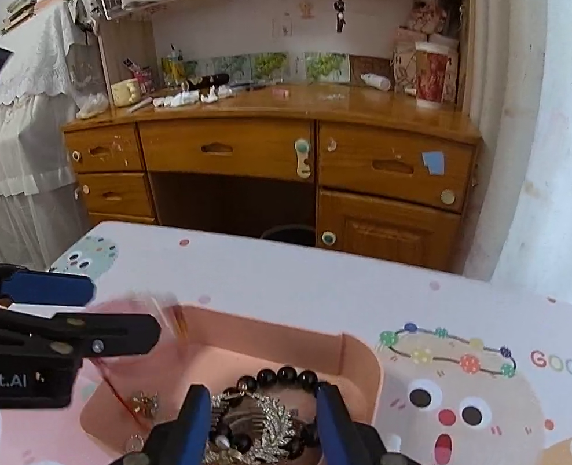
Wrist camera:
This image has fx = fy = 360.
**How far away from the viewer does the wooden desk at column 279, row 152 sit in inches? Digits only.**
31.5

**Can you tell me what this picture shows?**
A gripper reaches toward a pink tray of jewelry on a table with cartoon designs, with a wooden desk and pale curtains in the background.

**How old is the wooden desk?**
The photo can't tell me that.

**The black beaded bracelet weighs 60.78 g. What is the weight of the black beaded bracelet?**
60.78 g

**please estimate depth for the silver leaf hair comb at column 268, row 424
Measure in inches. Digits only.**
7.3

